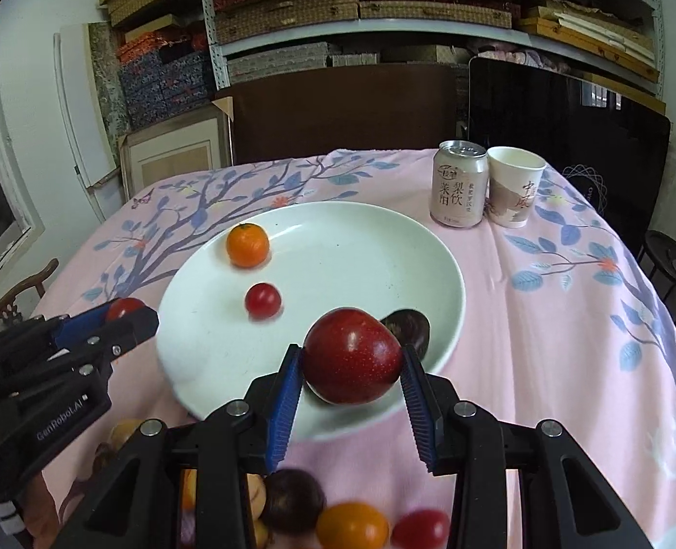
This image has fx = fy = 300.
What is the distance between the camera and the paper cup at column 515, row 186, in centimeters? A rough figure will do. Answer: 28 centimeters
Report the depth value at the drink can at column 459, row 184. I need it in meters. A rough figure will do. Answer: 0.29 meters
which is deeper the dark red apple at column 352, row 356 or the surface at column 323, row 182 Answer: the surface at column 323, row 182
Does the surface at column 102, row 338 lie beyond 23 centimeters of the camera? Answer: no
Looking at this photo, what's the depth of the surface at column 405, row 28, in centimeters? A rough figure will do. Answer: 74 centimeters
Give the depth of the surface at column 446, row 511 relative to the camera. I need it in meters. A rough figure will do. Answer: 0.13 meters
